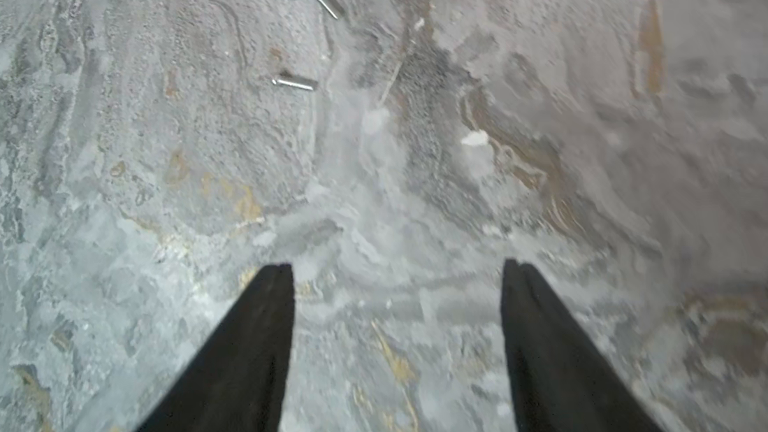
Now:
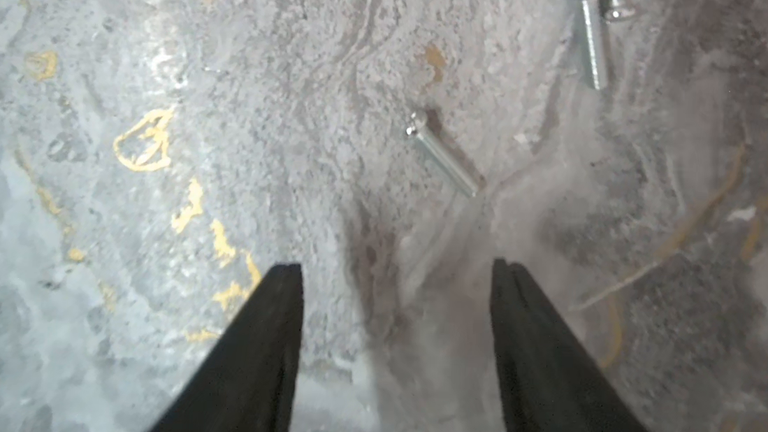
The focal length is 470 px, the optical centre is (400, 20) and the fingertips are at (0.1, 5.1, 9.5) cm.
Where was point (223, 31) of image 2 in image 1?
[188, 102]
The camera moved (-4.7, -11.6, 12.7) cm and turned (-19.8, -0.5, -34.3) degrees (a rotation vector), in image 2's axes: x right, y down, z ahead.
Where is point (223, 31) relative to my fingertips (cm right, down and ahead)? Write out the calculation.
Same point in image 1: (188, 102)
Lens distortion: small
Corrected for the turn = (188, 102) rotated by (19.8, 0.5, 34.3) degrees = (222, -192)
Disparity in y = -192 - 31 = -223 px
Pixels from centre = -192 - 20 = -212 px
Depth = (focal length × move down - pixels from centre × move ahead) / disparity = (470 × (-11.6) - (-212) × 12.7) / (-223) = (-5452 - (-2692.4)) / (-223) = -2759.6 / (-223) = 12.4 cm
Right of the camera = (x - centre x) × depth / focal length = (223 - 400) × 12.4 / 470 = -4.7 cm
Down from the camera = (y - centre y) × depth / focal length = (31 - 20) × 12.4 / 470 = 0.3 cm
From the fingertips = (right, down, depth) - fingertips = (-4.7, 0.3, 12.4) - (0.1, 5.1, 9.5) = (-4.8, -4.8, 2.9) cm
Would the fingertips close on that exact spot? no
